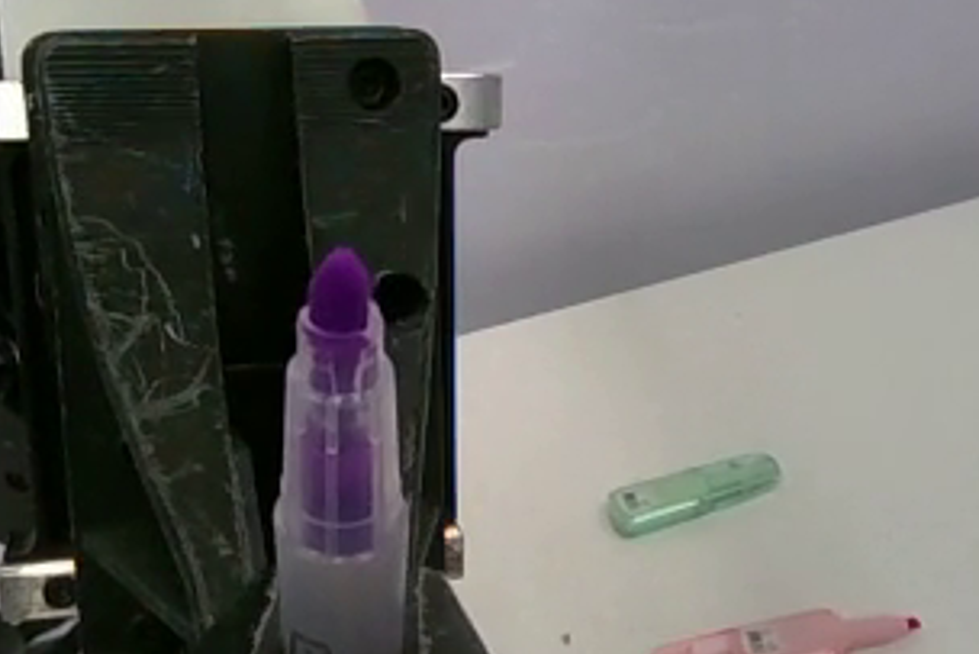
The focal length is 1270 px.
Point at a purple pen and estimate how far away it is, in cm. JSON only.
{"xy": [346, 491], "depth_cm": 10.1}
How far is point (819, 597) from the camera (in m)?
0.57
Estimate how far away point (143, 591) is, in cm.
18.0
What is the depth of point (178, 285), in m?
0.17
